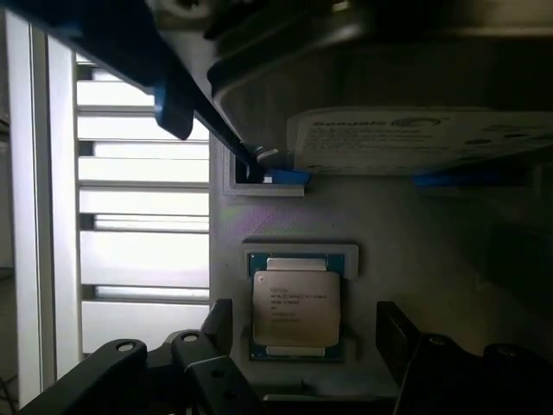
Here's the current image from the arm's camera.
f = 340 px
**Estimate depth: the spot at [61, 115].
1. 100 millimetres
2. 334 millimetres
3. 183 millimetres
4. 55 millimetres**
3. 183 millimetres

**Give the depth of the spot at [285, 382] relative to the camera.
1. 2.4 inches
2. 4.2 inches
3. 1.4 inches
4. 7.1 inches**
4. 7.1 inches

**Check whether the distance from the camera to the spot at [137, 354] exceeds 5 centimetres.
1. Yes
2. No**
1. Yes

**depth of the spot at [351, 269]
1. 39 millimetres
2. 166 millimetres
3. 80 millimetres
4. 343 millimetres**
2. 166 millimetres

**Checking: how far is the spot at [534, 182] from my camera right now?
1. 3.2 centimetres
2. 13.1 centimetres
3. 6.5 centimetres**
2. 13.1 centimetres

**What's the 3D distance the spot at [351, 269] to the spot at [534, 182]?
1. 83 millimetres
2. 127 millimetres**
1. 83 millimetres

